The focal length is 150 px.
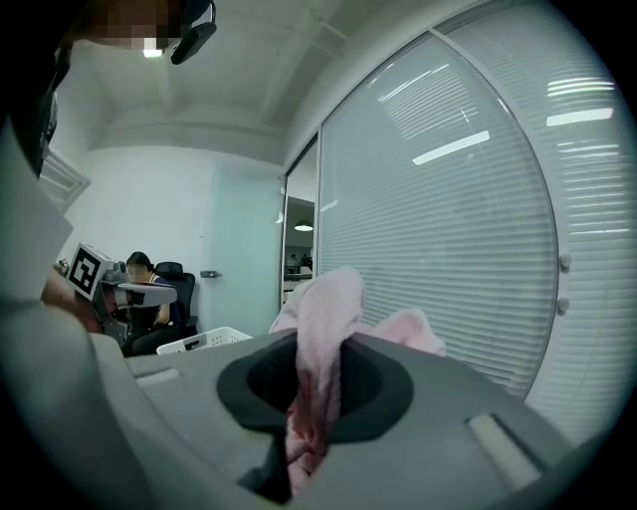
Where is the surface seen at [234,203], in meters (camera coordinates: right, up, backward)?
(-1.011, 0.625, -1.610)

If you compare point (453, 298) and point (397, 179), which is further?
point (397, 179)

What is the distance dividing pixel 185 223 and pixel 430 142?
212.0 cm

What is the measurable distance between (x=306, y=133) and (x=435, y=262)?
1.745m

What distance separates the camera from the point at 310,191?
2371mm

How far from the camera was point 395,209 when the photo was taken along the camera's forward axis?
556mm

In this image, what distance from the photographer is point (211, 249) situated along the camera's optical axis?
4.861 ft

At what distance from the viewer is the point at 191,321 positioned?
3.430 ft

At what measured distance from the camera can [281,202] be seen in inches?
74.99

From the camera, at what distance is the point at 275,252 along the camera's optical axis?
1856 millimetres

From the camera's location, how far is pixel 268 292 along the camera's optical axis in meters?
1.795

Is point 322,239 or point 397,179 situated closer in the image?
point 397,179

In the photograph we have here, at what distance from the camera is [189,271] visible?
4.439 ft

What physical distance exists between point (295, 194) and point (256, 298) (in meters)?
1.611

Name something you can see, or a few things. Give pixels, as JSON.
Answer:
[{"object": "pink cloth", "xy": [327, 298]}]

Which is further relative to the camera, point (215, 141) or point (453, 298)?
point (215, 141)

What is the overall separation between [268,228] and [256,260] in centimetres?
42.4

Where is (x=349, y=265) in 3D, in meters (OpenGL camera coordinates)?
(0.164, -0.051, -0.774)
